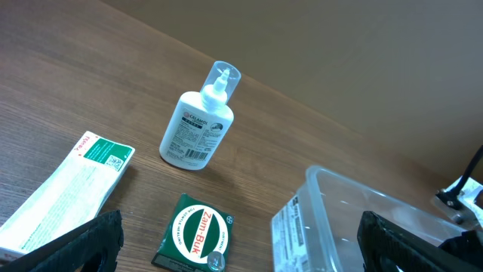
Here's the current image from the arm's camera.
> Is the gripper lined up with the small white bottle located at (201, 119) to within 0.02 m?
nope
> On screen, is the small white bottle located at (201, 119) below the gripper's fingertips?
Nope.
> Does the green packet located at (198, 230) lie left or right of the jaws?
Left for the green packet located at (198, 230).
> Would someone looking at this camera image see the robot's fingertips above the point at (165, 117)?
Nope.
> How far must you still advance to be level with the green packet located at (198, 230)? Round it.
The green packet located at (198, 230): 10 cm.
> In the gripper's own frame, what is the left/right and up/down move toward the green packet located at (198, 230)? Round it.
The gripper should go 4 cm left and 11 cm down.
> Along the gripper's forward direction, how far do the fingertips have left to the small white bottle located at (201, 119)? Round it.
17 cm or so.
